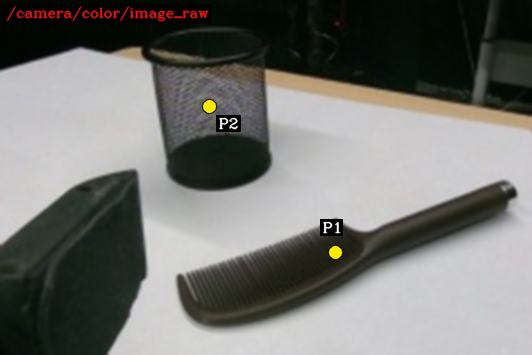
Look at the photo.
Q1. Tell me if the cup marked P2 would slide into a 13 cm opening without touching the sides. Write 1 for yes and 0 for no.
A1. 1

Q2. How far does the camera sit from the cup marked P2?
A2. Maybe 32.8 cm.

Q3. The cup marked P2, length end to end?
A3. It's 12.4 cm long.

